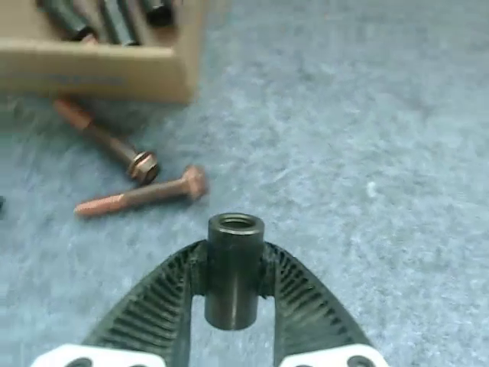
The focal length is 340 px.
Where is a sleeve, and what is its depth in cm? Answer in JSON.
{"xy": [231, 294], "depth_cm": 10.7}
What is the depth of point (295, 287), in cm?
9.8
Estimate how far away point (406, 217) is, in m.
0.200
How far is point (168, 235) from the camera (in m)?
0.197
